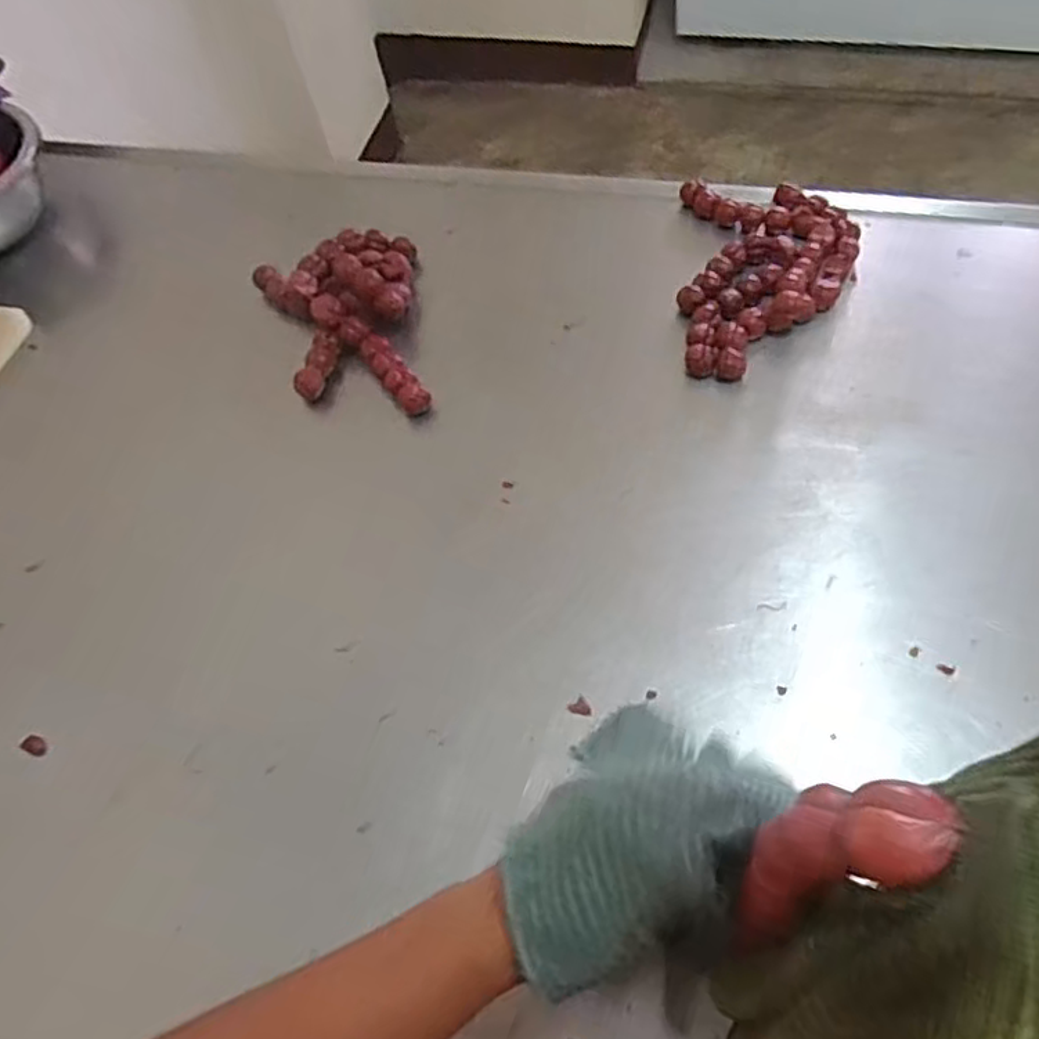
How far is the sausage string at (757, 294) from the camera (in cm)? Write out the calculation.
Edges: (701, 182), (701, 380)
Actual size ≈ 24.2 cm
Size in the image = 380 − 182 = 198 px
Focal length ≈ 820 px
Depth = focal length × actual size ÷ size in the image = 820 × 24.2 ÷ 198 = 100.2 cm
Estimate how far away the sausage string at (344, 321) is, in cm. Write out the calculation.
Edges: (405, 236), (405, 415)
Actual size ≈ 21.1 cm
Size in the image = 415 − 236 = 179 px
Depth = focal length × actual size ÷ size in the image = 820 × 21.1 ÷ 179 = 96.7 cm
